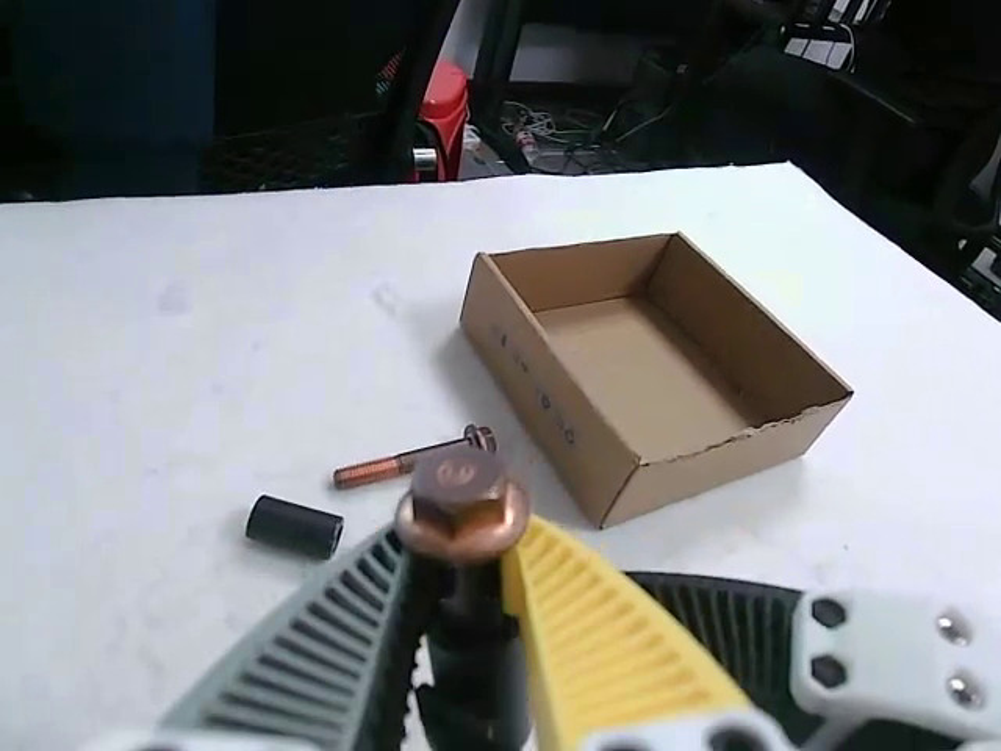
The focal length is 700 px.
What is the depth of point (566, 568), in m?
0.101
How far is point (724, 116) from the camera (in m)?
2.103
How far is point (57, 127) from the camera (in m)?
0.444
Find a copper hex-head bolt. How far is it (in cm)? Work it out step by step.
Pixel: (463, 512)
Endpoints: (411, 489), (526, 527)
Span in the image = sqrt((526 - 411)^2 + (527 - 489)^2) = 121 px
Actual span ≈ 1.8 cm
Distance = focal length * actual span / span in the image = 700 * 1.8 / 121 = 10.4 cm
